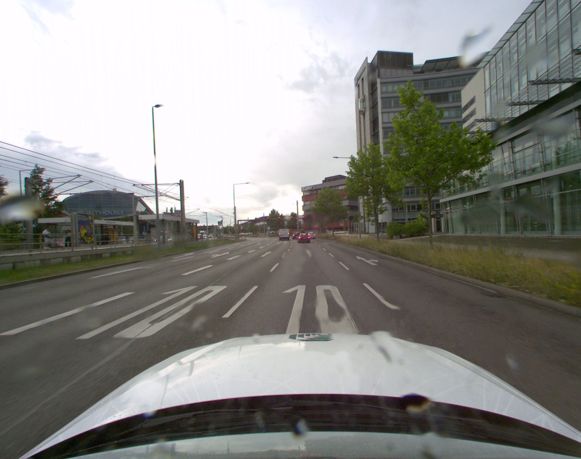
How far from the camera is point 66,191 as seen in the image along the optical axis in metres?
26.5

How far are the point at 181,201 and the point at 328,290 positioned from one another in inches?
1001

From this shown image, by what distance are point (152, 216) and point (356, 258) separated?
764 inches

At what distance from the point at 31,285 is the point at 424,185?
16251 mm

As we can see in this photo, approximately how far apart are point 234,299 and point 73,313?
3.17 metres

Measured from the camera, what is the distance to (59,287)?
8.76m

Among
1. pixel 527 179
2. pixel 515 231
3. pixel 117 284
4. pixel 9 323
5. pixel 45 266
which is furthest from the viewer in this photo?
pixel 515 231

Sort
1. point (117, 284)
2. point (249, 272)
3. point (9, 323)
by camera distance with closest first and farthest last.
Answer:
point (9, 323)
point (117, 284)
point (249, 272)

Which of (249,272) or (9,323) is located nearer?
(9,323)

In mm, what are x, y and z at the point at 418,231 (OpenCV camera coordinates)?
(17001, 252, 34113)

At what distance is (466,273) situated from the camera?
808 centimetres

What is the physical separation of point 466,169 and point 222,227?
42602 millimetres

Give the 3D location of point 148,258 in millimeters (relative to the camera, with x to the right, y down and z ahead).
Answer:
(-9176, 1883, 17941)

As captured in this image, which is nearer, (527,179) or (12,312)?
(12,312)

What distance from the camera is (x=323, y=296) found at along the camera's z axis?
6507 mm

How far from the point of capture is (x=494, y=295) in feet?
20.1

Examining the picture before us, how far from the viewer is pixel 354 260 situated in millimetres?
14576

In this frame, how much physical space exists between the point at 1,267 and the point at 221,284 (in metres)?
9.71

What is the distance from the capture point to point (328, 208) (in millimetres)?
48294

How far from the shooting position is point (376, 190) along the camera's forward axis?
25.2 m

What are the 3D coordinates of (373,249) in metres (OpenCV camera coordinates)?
(6.55, 1.53, 20.43)

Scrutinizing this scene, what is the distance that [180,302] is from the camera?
6.33m

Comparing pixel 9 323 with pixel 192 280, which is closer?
pixel 9 323
